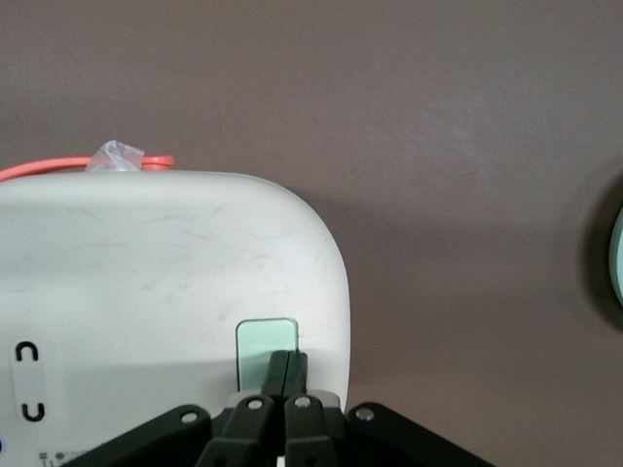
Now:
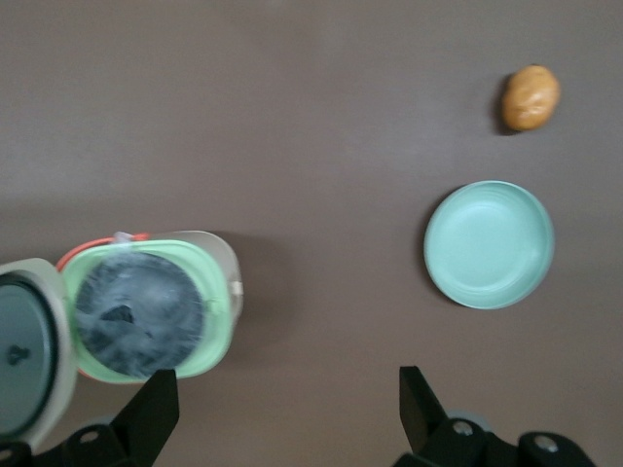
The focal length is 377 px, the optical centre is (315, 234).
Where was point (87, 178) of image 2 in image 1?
[38, 65]
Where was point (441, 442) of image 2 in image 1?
on the gripper
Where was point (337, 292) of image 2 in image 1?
[459, 306]
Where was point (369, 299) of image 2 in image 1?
[506, 320]
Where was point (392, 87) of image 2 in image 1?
out of view
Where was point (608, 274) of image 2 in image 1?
out of view
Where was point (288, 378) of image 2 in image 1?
hidden
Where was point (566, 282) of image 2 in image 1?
out of view
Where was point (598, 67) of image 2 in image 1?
out of view
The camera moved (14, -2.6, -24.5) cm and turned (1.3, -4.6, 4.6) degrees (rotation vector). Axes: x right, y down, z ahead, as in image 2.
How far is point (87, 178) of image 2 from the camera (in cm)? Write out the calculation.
Match in image 1: (38, 65)
Lens distortion: small
Corrected for the turn = (38, 65) rotated by (-1.3, 4.6, -4.6) degrees = (73, 104)
Disparity in y = 104 - 178 = -74 px
Pixels from centre = 104 - 234 = -130 px
Depth = (focal length × move down - pixels from centre × move ahead) / disparity = (377 × (-2.6) - (-130) × (-24.5)) / (-74) = (-980.2 - 3185) / (-74) = -4165.2 / (-74) = 56.3 cm
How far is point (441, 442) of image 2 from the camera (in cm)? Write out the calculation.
Match in image 1: it moves with the camera, so can't triangulate
Depth by eye ≈ 8.9 cm
